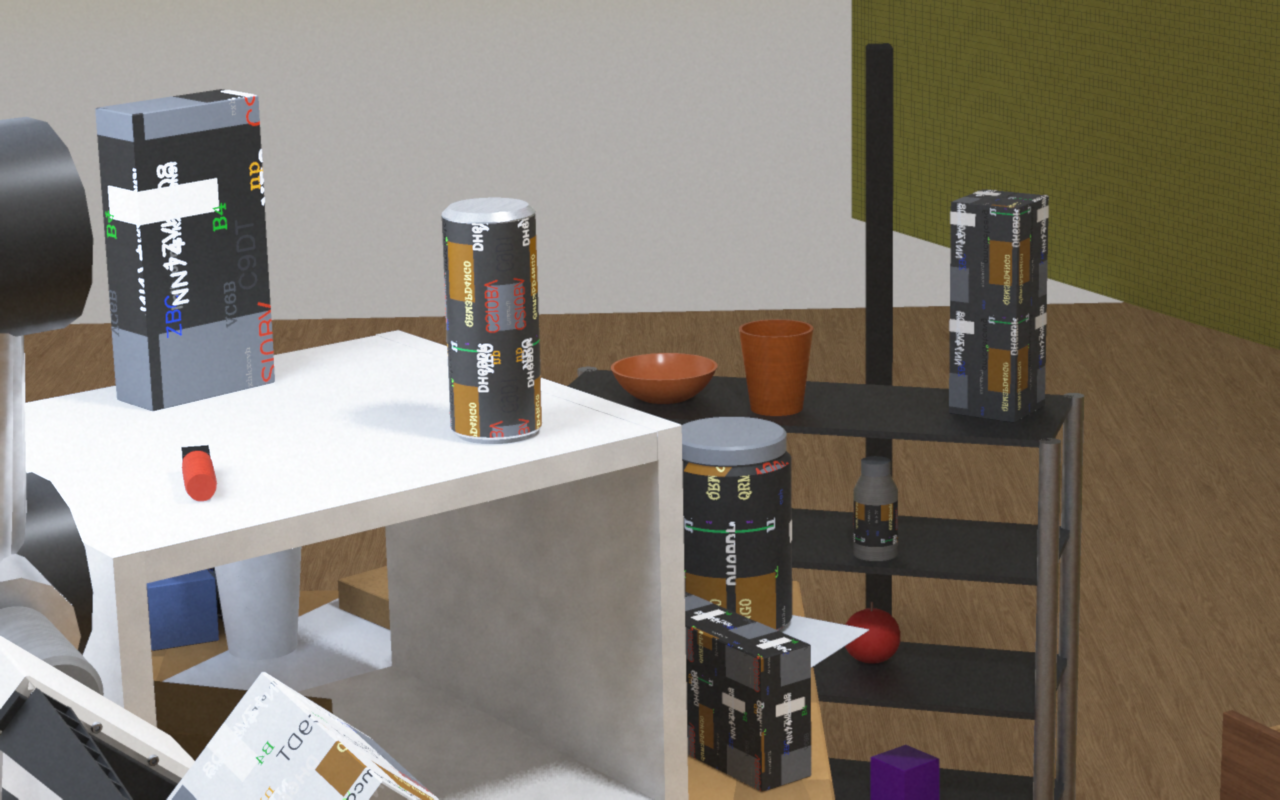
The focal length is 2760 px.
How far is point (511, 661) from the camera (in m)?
1.766
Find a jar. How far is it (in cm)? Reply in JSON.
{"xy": [738, 517], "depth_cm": 194.1}
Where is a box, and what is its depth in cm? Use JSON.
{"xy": [186, 247], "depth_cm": 165.2}
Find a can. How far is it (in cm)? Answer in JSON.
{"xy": [492, 320], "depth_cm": 155.2}
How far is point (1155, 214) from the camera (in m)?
6.213
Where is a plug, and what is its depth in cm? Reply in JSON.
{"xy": [198, 472], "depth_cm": 147.5}
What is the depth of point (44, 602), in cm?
126.2
